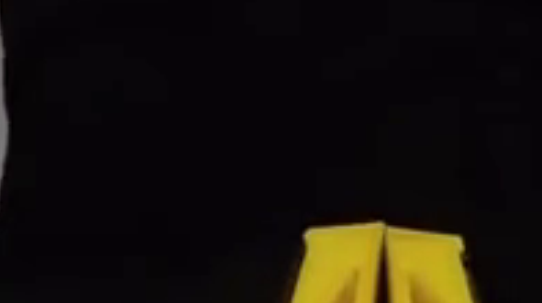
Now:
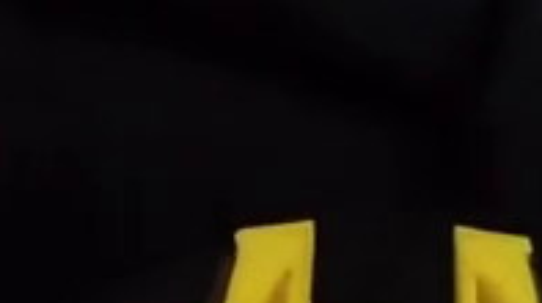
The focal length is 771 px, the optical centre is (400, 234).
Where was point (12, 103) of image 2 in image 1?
out of view
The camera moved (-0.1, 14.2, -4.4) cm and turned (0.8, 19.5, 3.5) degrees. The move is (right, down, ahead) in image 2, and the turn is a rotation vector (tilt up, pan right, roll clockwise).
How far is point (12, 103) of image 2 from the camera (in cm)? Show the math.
In image 1: out of view, so can't triangulate
Depth by eye ≈ 19.3 cm
